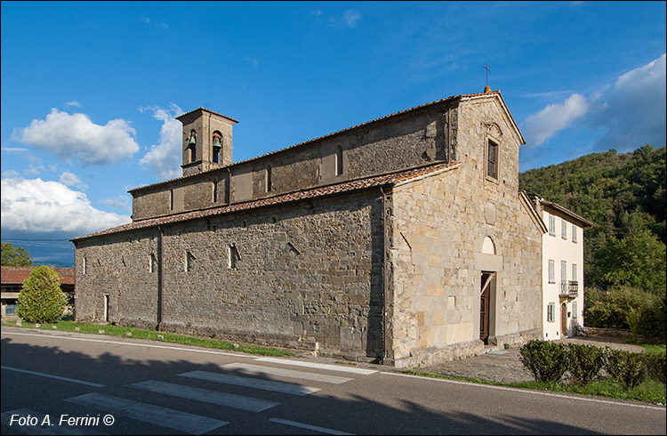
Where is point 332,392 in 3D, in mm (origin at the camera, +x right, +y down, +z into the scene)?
(-24, 3132, 8109)

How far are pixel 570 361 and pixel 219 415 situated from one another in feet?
21.8

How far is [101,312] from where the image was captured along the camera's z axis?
79.9ft

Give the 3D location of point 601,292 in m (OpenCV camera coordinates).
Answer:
(16.69, 4.62, 28.17)

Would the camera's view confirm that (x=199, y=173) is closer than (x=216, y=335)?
No

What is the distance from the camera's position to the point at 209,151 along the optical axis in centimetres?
2706

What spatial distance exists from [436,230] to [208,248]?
9.38 meters

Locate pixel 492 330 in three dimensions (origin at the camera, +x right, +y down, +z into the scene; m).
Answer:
(5.93, 4.20, 16.91)

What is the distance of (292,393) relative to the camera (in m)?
7.98

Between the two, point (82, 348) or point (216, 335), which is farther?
point (216, 335)

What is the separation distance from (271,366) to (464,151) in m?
9.41

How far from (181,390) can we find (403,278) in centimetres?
646

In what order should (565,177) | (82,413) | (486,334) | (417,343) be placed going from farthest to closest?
(565,177) > (486,334) > (417,343) > (82,413)

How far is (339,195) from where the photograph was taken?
13.5 m

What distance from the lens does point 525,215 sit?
767 inches

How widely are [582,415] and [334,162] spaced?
13.0 m

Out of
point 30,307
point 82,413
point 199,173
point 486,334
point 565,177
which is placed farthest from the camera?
point 565,177

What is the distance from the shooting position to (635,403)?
7.36 meters

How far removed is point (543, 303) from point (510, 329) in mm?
6215

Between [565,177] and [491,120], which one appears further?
[565,177]

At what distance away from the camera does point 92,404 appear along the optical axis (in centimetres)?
718

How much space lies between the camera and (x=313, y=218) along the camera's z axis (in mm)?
14367

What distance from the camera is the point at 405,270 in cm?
1256
